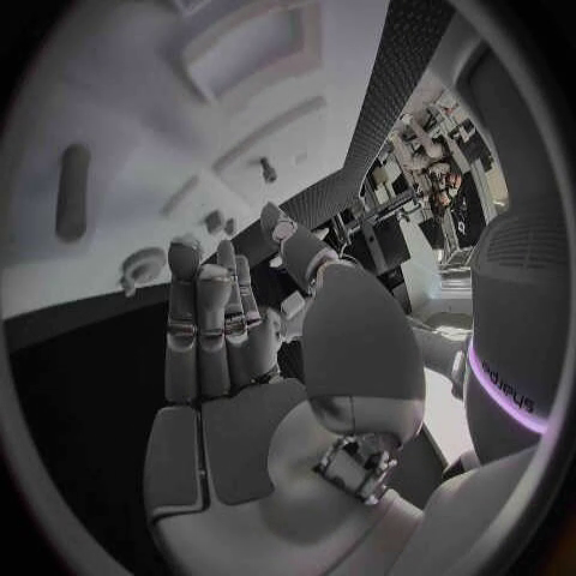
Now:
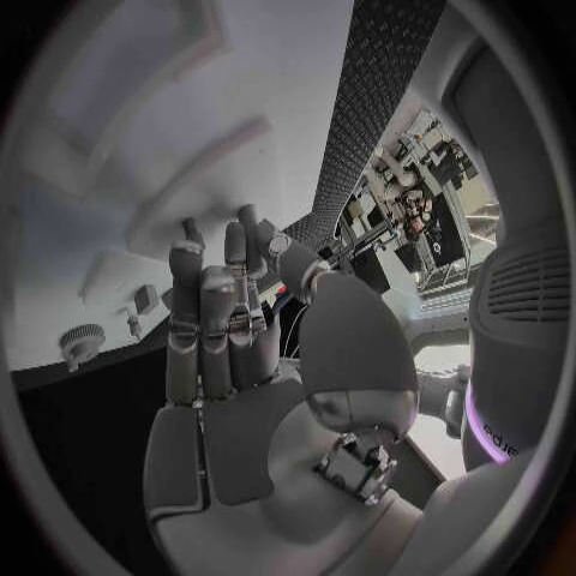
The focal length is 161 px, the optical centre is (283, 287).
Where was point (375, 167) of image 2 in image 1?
[401, 134]
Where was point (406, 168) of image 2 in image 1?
[434, 140]
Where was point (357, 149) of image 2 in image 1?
[382, 119]
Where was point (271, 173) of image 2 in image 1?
[321, 133]
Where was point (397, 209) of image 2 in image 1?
[424, 181]
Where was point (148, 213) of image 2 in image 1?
[240, 149]
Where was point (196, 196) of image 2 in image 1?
[273, 142]
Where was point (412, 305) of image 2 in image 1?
[431, 282]
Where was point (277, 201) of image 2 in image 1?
[320, 155]
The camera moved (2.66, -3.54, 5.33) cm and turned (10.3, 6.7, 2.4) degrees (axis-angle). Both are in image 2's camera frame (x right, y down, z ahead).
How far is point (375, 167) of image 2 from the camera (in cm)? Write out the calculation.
In image 1: (401, 134)
Lens distortion: too large to triangulate
Depth by eye ≈ 214.8 cm
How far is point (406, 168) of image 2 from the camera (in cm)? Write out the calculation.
In image 1: (434, 140)
Lens distortion: too large to triangulate
Depth by eye ≈ 175.3 cm
